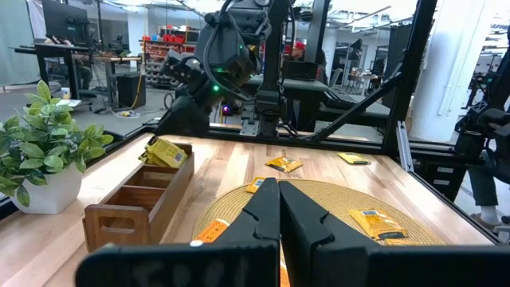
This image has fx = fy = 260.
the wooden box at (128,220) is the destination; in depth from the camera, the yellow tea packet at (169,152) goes closer
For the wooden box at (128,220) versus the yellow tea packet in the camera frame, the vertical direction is down.
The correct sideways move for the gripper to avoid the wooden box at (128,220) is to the right.
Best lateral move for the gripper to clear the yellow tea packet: right.
